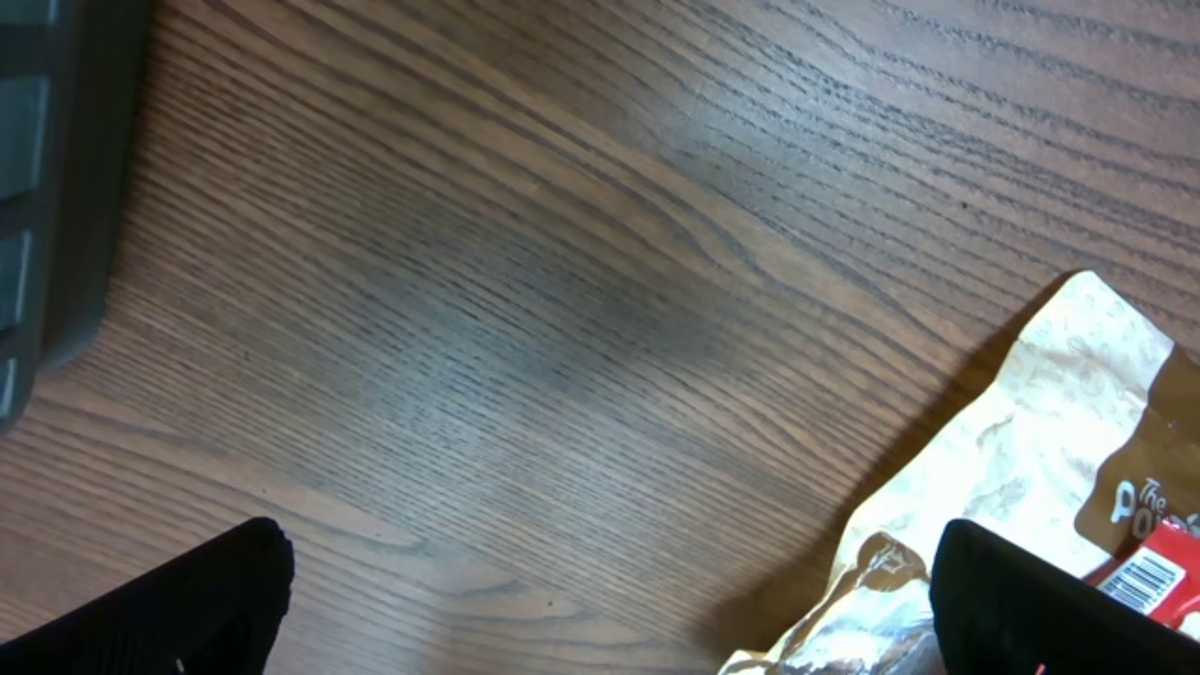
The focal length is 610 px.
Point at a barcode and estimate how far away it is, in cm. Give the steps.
Location: (1148, 578)
Edges: (1125, 562), (1161, 598)
Apparent size = √((1161 - 1125)² + (598 - 562)²) = 51 px
Physical size ≈ 1.6 cm
Depth = focal length × physical size / apparent size = 610 × 1.6 / 51 = 19.1 cm
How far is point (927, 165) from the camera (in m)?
0.171
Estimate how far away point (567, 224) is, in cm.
18.1
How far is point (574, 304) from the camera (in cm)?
19.1
